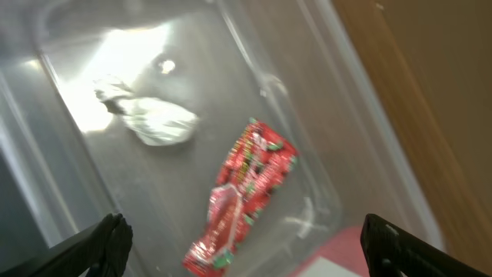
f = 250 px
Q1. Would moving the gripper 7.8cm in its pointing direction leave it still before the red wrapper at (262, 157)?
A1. Yes.

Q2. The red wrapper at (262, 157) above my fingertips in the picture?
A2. Yes.

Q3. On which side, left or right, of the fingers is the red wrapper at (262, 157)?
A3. Right.

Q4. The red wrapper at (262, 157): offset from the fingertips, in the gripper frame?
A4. Right: 1.5cm, down: 4.2cm and forward: 12.5cm.

